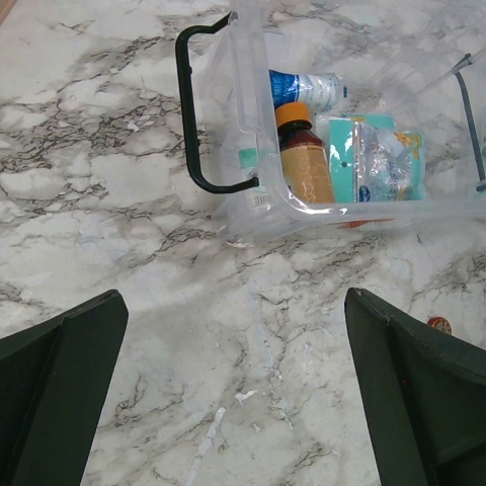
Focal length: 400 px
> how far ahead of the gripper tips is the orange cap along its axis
20.9 cm.
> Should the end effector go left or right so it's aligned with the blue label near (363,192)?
Right.
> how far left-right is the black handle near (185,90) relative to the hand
3.2 cm to the left.
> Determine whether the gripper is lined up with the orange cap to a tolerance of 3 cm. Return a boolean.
False
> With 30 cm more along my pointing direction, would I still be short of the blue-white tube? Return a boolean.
False
